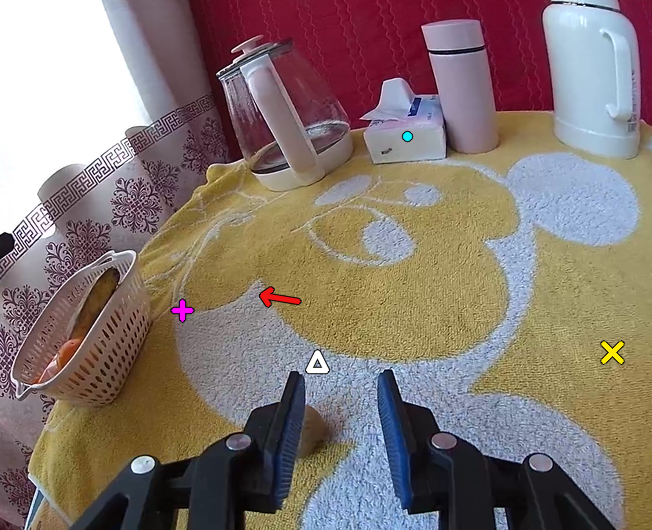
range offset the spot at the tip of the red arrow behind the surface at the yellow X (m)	0.142
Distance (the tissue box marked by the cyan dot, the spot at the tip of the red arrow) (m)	0.235
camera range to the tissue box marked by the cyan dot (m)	0.337
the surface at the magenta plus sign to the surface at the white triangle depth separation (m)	0.090
